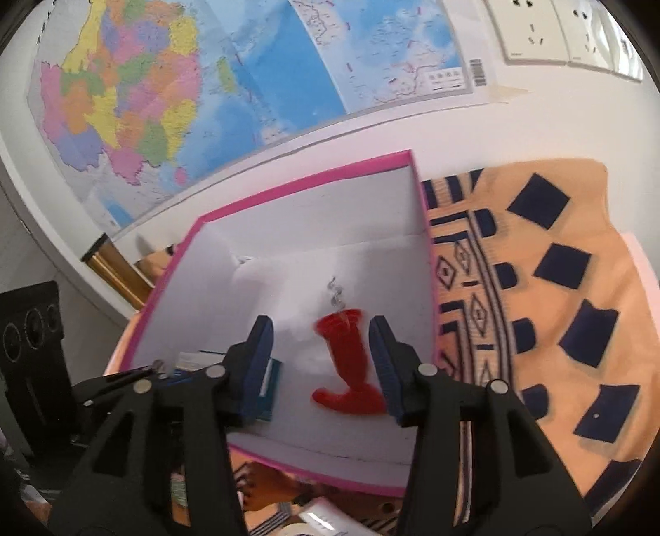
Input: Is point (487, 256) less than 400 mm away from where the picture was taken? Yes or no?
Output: yes
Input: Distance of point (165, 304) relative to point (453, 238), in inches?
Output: 13.4 in
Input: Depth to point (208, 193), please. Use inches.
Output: 14.2 in
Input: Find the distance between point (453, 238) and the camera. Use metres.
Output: 0.249 m
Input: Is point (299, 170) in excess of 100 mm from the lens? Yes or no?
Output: yes
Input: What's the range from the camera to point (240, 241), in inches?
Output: 13.8 in
